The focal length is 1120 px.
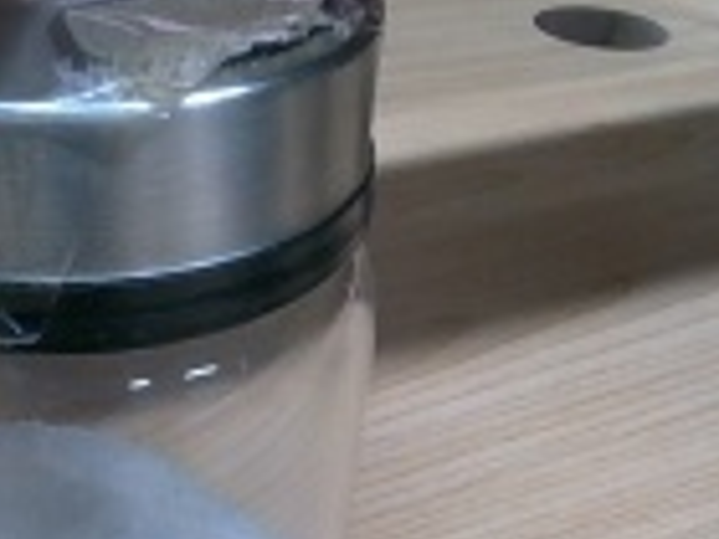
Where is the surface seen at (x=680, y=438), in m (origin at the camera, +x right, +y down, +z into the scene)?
(0.037, 0.020, 0.138)

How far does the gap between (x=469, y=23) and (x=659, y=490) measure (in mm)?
148

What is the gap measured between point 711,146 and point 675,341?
0.068m

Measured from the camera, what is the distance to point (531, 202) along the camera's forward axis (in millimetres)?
184

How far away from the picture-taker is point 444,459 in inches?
5.01

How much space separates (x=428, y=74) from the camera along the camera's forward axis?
0.223m

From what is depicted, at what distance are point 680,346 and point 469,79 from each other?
86mm

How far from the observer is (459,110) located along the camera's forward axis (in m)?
0.211

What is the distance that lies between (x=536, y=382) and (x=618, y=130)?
84 mm

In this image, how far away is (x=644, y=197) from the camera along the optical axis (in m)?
0.192

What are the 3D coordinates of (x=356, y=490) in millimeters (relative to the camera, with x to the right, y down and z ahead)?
(-1, 24, 120)

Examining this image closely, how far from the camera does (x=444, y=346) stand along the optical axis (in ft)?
0.481

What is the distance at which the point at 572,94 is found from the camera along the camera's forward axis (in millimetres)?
224

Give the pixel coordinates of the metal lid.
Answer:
[74,166]

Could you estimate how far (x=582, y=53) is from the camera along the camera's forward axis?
0.805 ft
